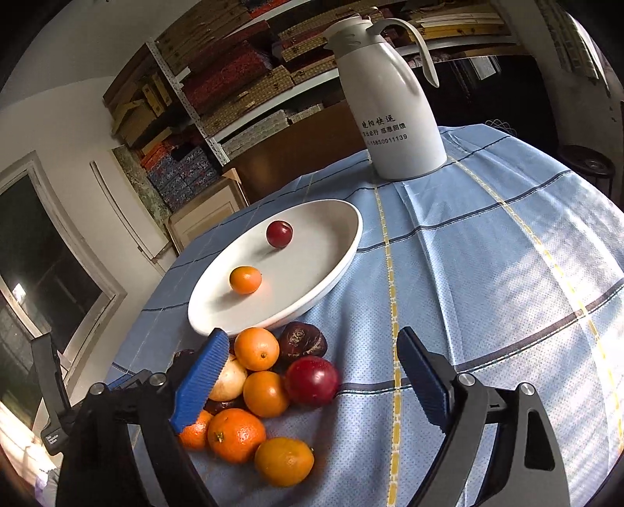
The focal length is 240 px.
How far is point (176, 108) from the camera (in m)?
1.108
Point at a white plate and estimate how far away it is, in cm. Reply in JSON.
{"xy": [302, 272], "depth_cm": 29.1}
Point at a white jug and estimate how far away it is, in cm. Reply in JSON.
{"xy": [389, 104], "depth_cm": 29.1}
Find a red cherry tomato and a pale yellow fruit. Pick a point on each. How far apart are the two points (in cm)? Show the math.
Red cherry tomato: pixel (278, 231), depth ≈ 33.7 cm
Pale yellow fruit: pixel (228, 386), depth ≈ 15.9 cm
Difference in the image plane ≈ 14.2 cm
Depth difference = 33.7 − 15.9 = 17.8 cm
Total distance = √(difference in the image plane² + depth difference²) = √(14.2² + 17.8²) = 22.8 cm
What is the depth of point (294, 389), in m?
0.148
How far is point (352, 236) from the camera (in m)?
0.268
